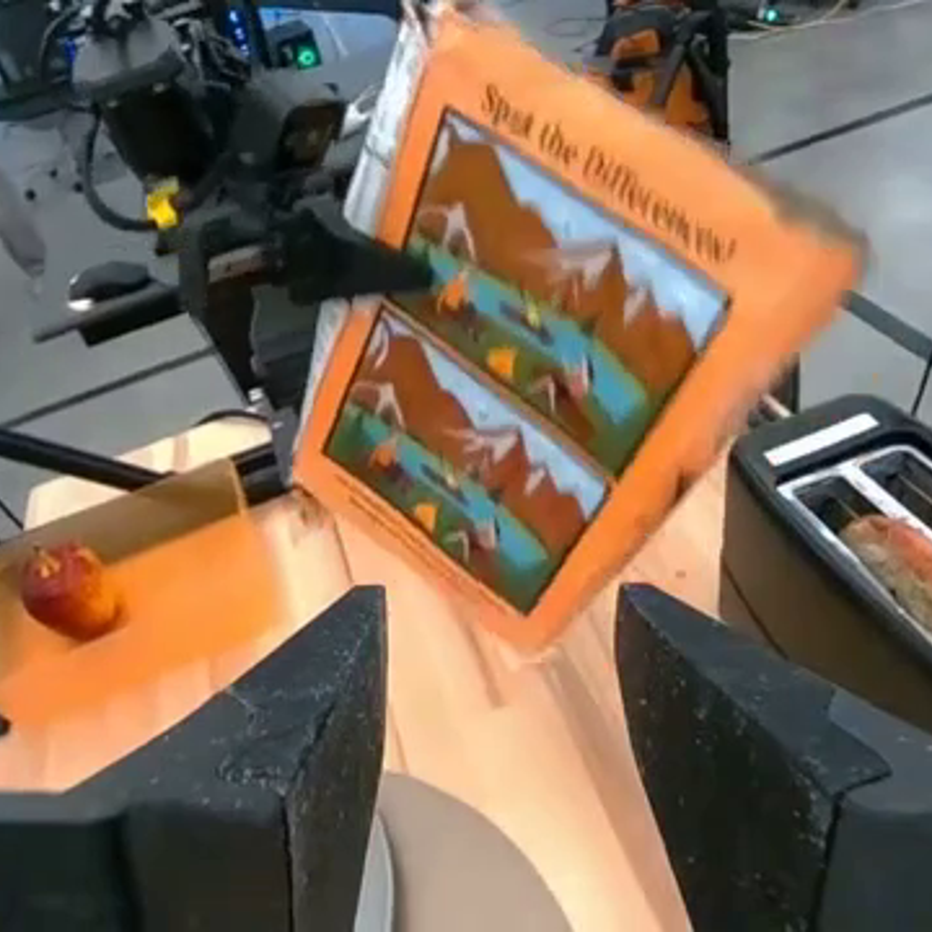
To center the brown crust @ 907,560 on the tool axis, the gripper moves 9 in right and 5 in down.
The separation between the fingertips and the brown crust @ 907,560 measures 15 in.
